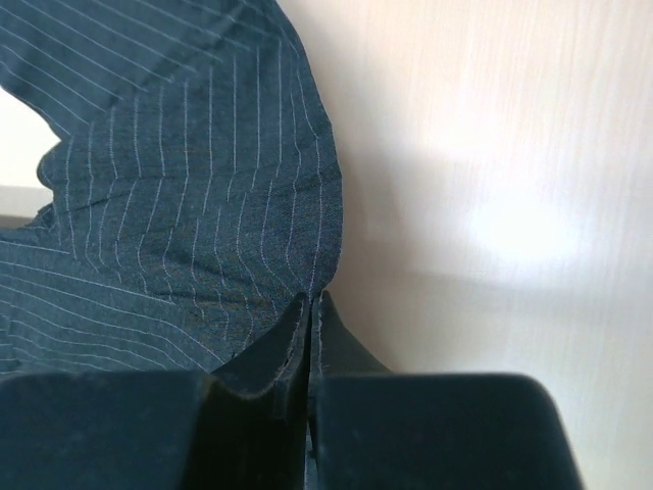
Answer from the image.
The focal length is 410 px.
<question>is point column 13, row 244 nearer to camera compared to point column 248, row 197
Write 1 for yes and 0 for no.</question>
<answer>0</answer>
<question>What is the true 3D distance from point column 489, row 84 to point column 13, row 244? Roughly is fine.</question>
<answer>32 centimetres</answer>
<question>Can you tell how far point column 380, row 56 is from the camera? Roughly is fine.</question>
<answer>21 centimetres</answer>
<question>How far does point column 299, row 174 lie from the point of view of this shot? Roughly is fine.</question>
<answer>20 centimetres</answer>
